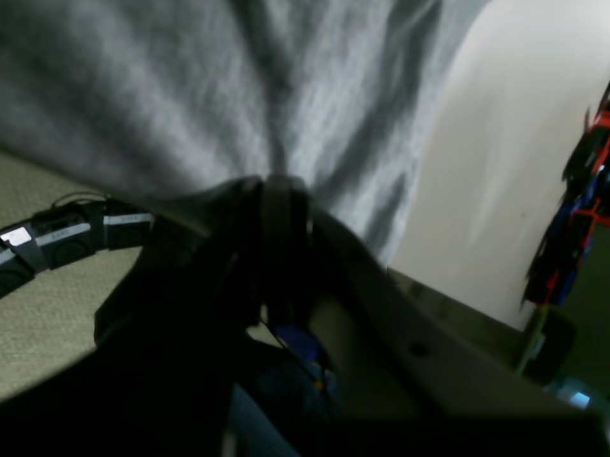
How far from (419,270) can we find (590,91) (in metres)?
0.419

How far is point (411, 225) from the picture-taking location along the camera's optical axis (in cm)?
22.4

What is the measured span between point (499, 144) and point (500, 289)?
0.271 m

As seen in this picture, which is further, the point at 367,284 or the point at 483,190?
the point at 483,190

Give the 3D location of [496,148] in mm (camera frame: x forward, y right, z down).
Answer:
(292, 155, -66)

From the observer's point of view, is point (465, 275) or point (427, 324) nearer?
point (427, 324)

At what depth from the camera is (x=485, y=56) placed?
21.4 cm

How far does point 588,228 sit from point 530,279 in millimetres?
118

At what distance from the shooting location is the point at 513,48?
244 mm

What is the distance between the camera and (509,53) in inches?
9.56

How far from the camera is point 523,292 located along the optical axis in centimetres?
62.4

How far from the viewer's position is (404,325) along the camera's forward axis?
63 mm

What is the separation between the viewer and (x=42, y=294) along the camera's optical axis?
74.0cm

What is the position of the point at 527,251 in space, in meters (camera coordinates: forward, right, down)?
(0.525, 0.323, 0.033)

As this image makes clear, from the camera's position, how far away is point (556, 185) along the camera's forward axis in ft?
1.703

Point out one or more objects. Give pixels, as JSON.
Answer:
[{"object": "T-shirt", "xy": [132, 83]}]

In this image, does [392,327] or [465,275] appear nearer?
[392,327]

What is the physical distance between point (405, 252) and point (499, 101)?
135 millimetres
